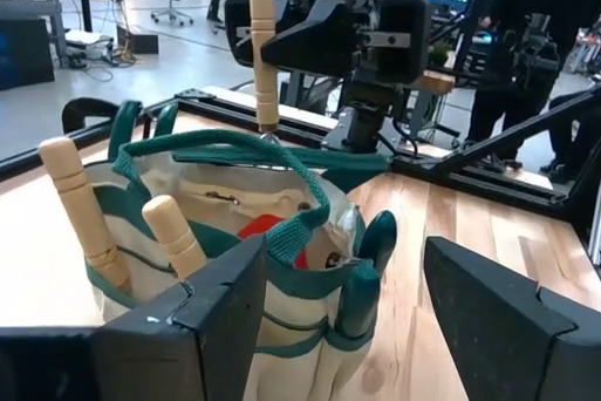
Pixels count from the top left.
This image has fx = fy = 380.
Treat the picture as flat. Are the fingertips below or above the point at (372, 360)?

above

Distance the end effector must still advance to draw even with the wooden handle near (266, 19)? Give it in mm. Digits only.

187

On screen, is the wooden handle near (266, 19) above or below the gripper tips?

above

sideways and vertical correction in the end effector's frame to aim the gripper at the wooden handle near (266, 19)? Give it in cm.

left by 4.2 / up by 7.9

